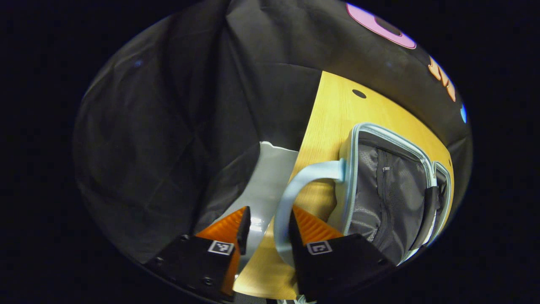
The estimated depth of point (349, 212) from the camera is 10 cm.
The estimated depth of point (224, 137) from the camera is 57 cm.
The estimated depth of point (248, 109) from the camera is 59 cm.
The estimated depth of point (337, 106) from the camera is 28 cm.
